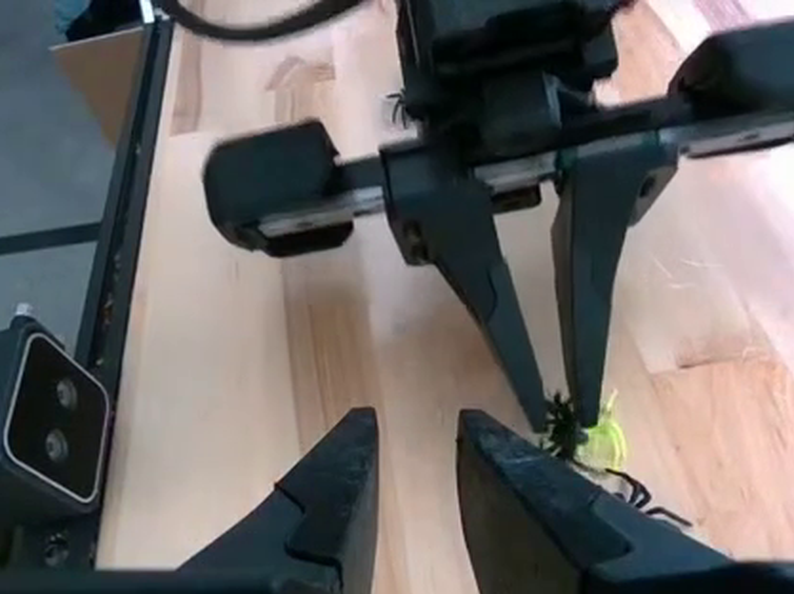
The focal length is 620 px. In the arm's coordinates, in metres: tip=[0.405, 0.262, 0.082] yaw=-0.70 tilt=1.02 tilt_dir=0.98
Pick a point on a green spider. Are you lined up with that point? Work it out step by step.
Green spider: pixel (596, 427)
Spot straight below the gripper: (461, 581)
Offset right in the image ≈ 0.046 m
Offset up in the image ≈ 0.044 m
Image right, in the arm's axes = (cos(yaw), sin(yaw)) = (cos(-0.70), sin(-0.70)) = (0.765, -0.644)
Image up, in the arm's axes = (-sin(yaw), cos(yaw)) = (0.644, 0.765)
Move = offset right × image right + offset up × image up = 0.046 × (0.765, -0.644) + 0.044 × (0.644, 0.765) = (0.064, 0.004) m
Goal = tip + move = (0.405, 0.262) + (0.064, 0.004) = (0.469, 0.266) m
Distance to move = √(0.064² + 0.004²) = 0.064 m
Lined up (within 0.02 m)? 0.064 ≥ 0.02, so no
